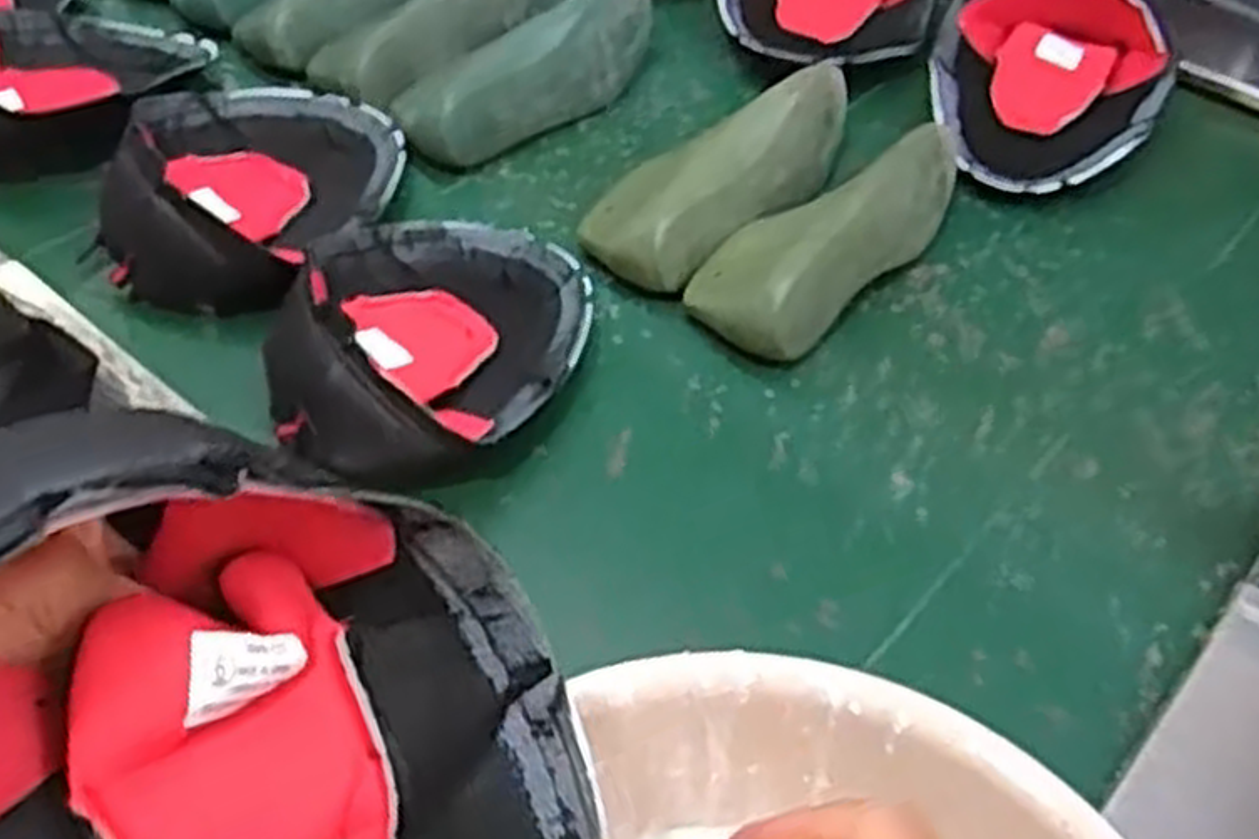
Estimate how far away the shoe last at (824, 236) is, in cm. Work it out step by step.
Endpoints: (718, 336), (947, 138)
Physical size ~ 21.0 cm
Size in pixels = sqrt((947 - 718)**2 + (336 - 138)**2) = 303 px
Focal length ~ 1250 px
Depth = focal length * physical size / size in pixels = 1250 * 21.0 / 303 = 86.6 cm
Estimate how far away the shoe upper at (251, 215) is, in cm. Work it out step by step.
Endpoints: (99, 192), (397, 192)
Physical size ~ 21.3 cm
Size in pixels = 397 - 99 = 298 px
Depth = focal length * physical size / size in pixels = 1250 * 21.3 / 298 = 89.3 cm
